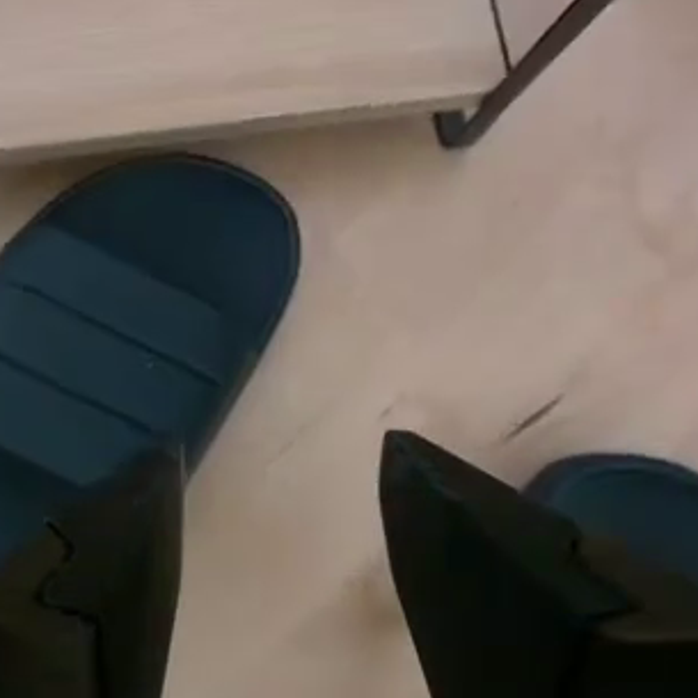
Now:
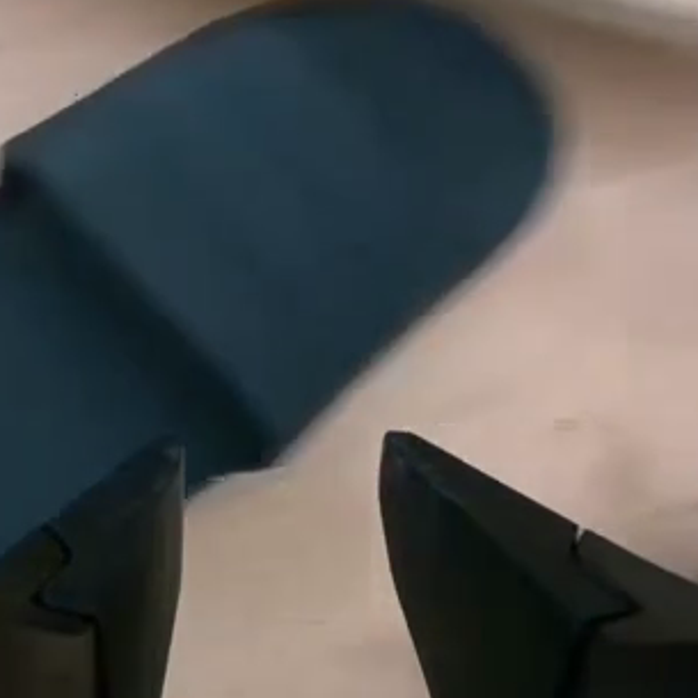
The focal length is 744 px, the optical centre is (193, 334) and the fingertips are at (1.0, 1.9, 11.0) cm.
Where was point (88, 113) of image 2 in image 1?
out of view
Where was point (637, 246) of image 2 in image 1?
[388, 262]
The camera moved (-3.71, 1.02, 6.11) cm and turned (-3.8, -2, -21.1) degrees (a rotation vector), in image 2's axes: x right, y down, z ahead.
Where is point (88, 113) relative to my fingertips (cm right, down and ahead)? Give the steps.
Same point in image 1: out of view, so can't triangulate
Estimated depth ≈ 15.8 cm
Right of the camera = (x - centre x) · depth / focal length = (88 - 193) · 15.8 / 744 = -2.2 cm
Down from the camera = (y - centre y) · depth / focal length = (113 - 334) · 15.8 / 744 = -4.7 cm
Offset = (right, down, depth) - fingertips = (-2.2, -4.7, 15.8) - (1.0, 1.9, 11.0) = (-3.2, -6.6, 4.8) cm
Between the fingers? no
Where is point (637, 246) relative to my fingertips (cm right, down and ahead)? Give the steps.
Same point in image 1: (388, 262)
Lens distortion: small
Without the rotation = (388, 262) rotated by (3.8, 2, 21.1) degrees = (439, 293)
Parallax in x = 439 - 637 = -198 px
Pixels from centre = 439 - 193 = 246 px
Depth = (focal length · move right - pixels from centre · move ahead) / parallax = (744 · (-3.71) - 246 · 6.11) / (-198) = (-2760.24 - 1503.06) / (-198) = -4263.3 / (-198) = 21.5 cm
Right of the camera ≈ 13.0 cm
Down from the camera ≈ -2.6 cm
Offset = (right, down, depth) - fingertips = (13.0, -2.6, 21.5) - (1.0, 1.9, 11.0) = (12.0, -4.5, 10.5) cm
Between the fingers? no
